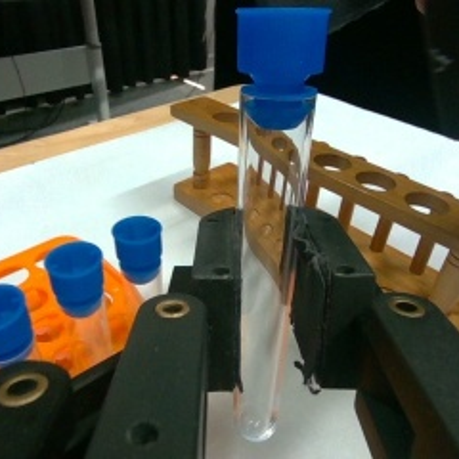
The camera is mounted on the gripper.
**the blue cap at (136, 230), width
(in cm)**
1.4cm

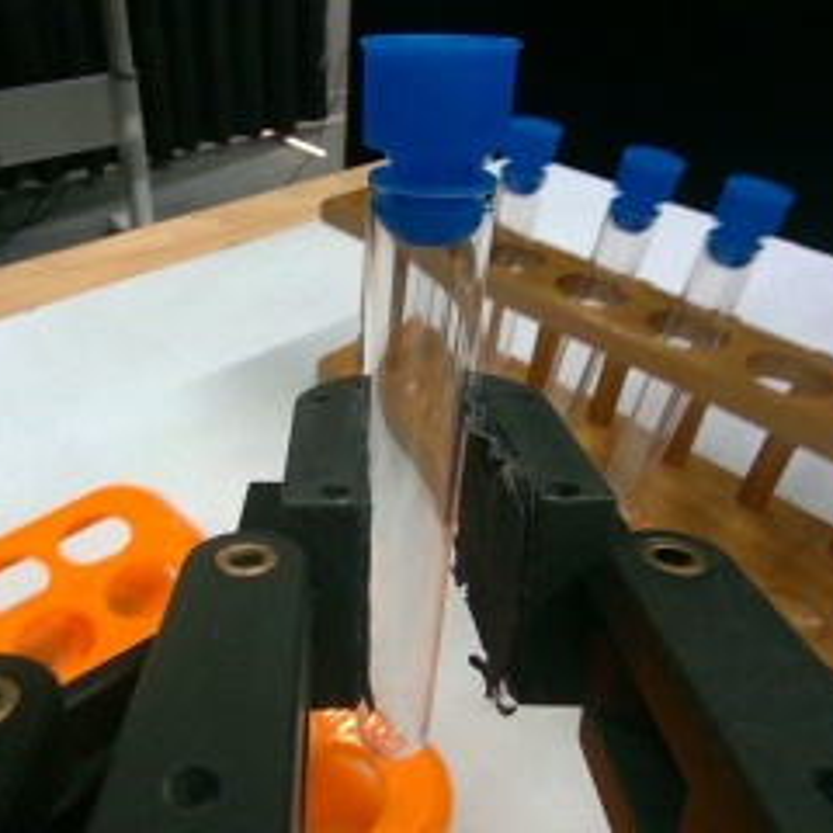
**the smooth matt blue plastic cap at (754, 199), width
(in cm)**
1.6cm

